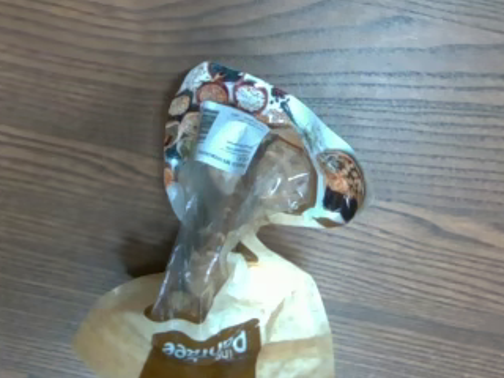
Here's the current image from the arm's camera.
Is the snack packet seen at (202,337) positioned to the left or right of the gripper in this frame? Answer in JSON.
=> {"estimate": "left"}
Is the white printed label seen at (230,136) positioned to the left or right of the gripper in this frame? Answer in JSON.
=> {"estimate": "left"}
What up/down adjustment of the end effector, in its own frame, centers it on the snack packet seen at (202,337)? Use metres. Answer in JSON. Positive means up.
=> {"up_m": -0.155}
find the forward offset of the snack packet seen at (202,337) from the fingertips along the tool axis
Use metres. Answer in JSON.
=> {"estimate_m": 0.139}
